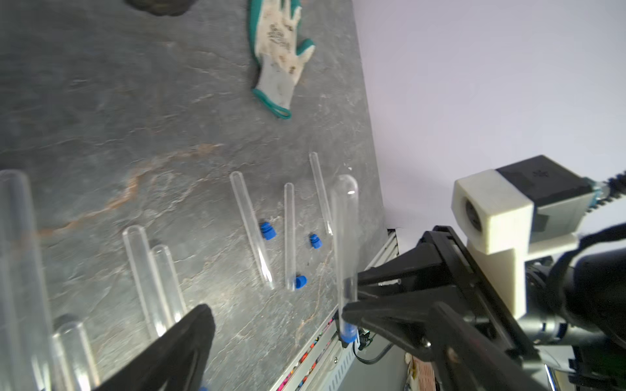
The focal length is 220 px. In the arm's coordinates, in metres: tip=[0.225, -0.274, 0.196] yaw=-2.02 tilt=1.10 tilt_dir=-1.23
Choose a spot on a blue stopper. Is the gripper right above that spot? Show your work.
Blue stopper: at (349, 333)
Where the gripper would land: (156, 280)
Offset right in the picture ≈ 0.065 m
Offset up in the picture ≈ -0.027 m
Picture right, in the arm's axes = (cos(yaw), sin(yaw)) = (cos(-2.02), sin(-2.02)) = (-0.434, -0.901)
Picture up, in the arm's axes = (-sin(yaw), cos(yaw)) = (0.901, -0.434)
Move = offset right × picture right + offset up × picture up = 0.065 × (-0.434, -0.901) + (-0.027) × (0.901, -0.434) = (-0.053, -0.047) m
Target = tip + move = (0.225, -0.274) + (-0.053, -0.047) = (0.172, -0.321) m
Distance to move = √((-0.053)² + (-0.047)²) = 0.071 m
Lined up (within 0.02 m)? 0.071 ≥ 0.02, so no
